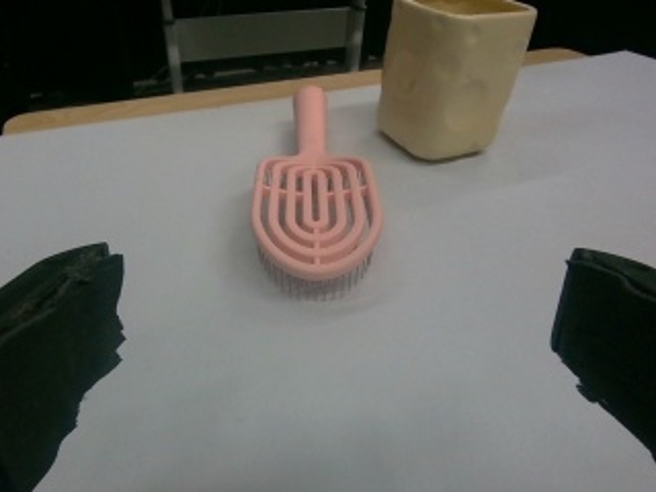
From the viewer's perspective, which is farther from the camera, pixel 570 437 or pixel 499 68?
pixel 499 68

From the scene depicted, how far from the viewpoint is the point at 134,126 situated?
0.387m

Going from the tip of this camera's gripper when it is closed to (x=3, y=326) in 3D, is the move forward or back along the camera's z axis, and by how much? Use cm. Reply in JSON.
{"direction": "back", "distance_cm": 5.7}

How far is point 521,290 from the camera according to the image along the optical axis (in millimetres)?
265

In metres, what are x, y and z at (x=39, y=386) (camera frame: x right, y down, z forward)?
(-0.042, 0.021, 0.061)

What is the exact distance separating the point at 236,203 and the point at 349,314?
0.398 ft

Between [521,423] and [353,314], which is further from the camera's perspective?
[353,314]

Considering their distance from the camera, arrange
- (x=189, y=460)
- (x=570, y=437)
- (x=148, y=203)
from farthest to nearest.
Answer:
1. (x=148, y=203)
2. (x=570, y=437)
3. (x=189, y=460)

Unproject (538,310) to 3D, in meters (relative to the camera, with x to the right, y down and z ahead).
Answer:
(0.114, 0.035, 0.252)

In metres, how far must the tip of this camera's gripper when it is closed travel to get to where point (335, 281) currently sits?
0.143

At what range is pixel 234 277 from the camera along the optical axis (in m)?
0.252

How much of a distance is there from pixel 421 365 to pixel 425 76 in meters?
0.215

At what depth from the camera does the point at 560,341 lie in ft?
0.305

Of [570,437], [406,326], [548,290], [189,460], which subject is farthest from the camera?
[548,290]

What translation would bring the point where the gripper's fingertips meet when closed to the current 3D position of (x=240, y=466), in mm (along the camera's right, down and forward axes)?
(-35, 79, 58)

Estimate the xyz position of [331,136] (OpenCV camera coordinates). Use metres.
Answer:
(0.002, -0.097, 0.397)

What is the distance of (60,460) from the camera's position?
0.165 m

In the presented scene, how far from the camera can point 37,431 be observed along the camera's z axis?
0.200 ft

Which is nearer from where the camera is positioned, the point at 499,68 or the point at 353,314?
the point at 353,314

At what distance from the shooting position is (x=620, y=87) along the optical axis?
546 millimetres

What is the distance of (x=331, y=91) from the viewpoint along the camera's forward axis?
480 millimetres

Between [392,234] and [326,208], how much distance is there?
2.35 inches

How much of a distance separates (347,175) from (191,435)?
0.179 meters

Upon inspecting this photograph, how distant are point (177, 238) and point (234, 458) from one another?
146 mm

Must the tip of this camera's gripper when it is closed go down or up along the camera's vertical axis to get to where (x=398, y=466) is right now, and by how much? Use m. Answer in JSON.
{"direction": "down", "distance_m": 0.080}

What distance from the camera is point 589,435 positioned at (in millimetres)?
198

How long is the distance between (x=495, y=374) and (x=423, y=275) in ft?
0.229
